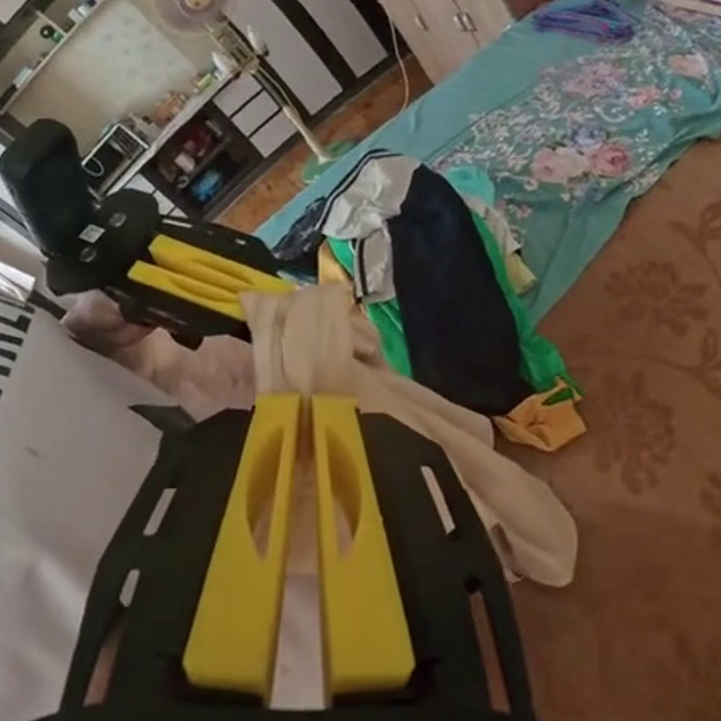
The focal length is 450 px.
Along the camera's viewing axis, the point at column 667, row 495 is 68.4 centimeters out.
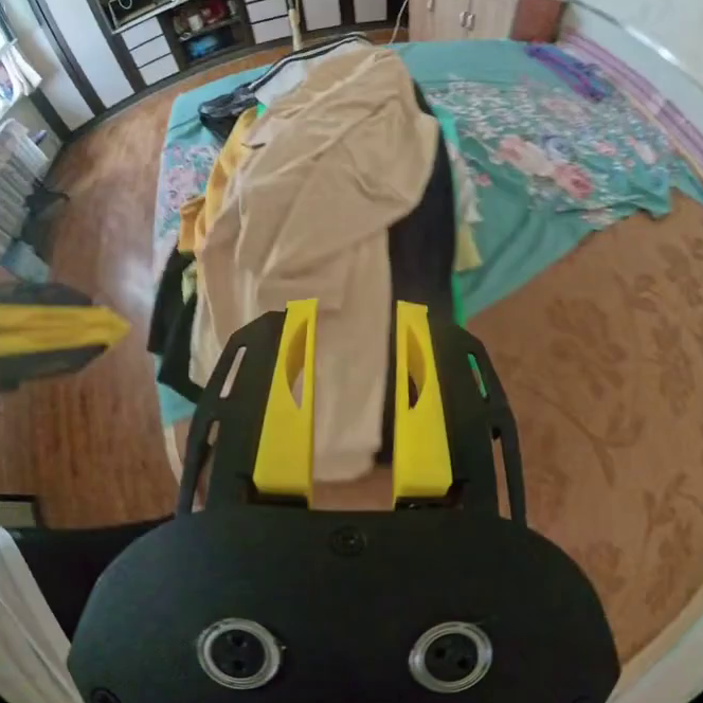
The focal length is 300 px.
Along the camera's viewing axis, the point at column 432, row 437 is 7.3 centimeters out.
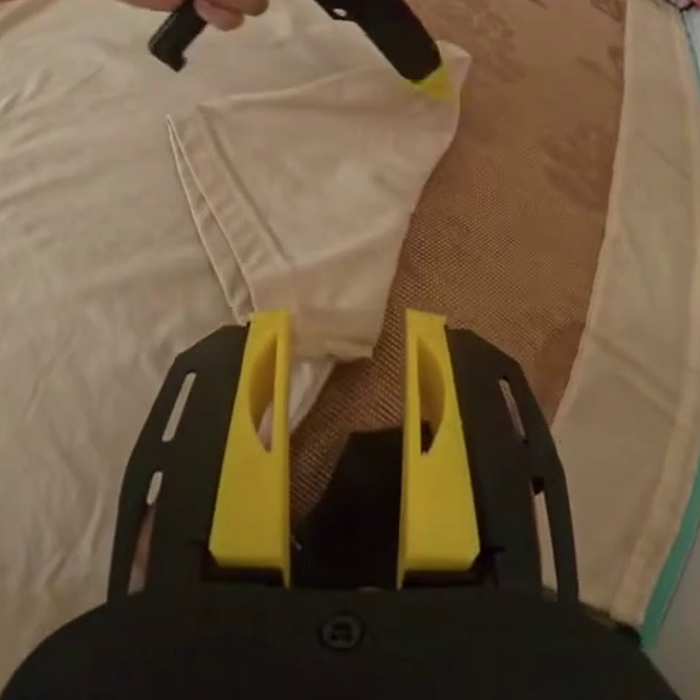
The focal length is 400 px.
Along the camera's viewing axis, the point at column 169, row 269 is 24.3 centimeters out.
